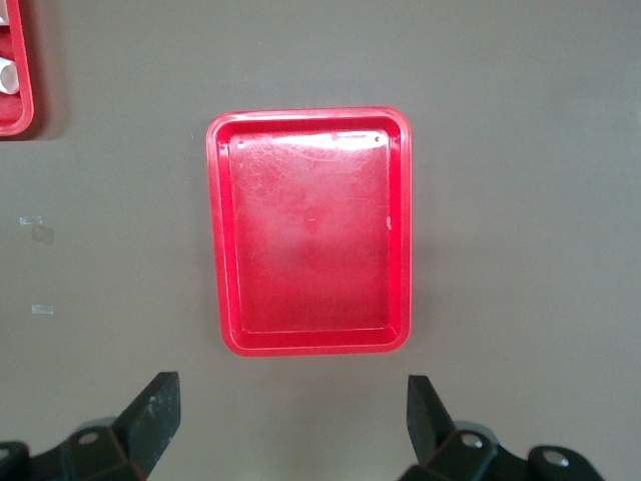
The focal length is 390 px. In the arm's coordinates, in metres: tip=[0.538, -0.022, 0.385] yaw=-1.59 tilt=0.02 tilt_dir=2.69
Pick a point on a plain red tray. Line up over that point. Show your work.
Plain red tray: pixel (310, 185)
Spot straight below the gripper: (315, 246)
Offset right in the picture ≈ -0.005 m
Offset up in the picture ≈ 0.086 m
Picture right, in the arm's axes = (cos(yaw), sin(yaw)) = (cos(-1.59), sin(-1.59)) = (-0.019, -1.000)
Picture up, in the arm's axes = (-sin(yaw), cos(yaw)) = (1.000, -0.019)
Move = offset right * picture right + offset up * picture up = -0.005 * (-0.019, -1.000) + 0.086 * (1.000, -0.019) = (0.086, 0.003) m
New position = tip + move = (0.538, -0.022) + (0.086, 0.003) = (0.624, -0.019) m
Distance to move = sqrt(0.086^2 + 0.003^2) = 0.086 m
Lined up to begin with (within 0.02 m)? 0.086 >= 0.02, so no
